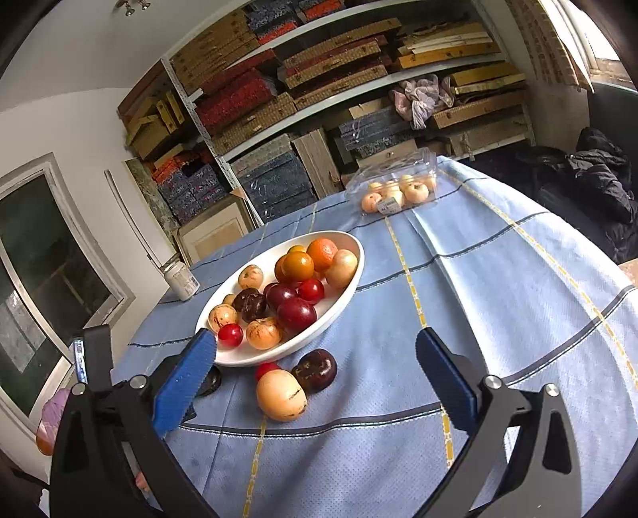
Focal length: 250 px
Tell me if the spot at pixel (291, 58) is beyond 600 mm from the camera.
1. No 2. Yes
2. Yes
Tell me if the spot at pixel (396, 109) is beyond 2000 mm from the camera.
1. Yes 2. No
2. No
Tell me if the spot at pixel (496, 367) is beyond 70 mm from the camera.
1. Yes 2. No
1. Yes
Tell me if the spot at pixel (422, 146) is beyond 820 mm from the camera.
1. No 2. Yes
2. Yes
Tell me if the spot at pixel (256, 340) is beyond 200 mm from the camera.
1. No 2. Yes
2. Yes
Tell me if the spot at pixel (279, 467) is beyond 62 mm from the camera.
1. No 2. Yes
2. Yes
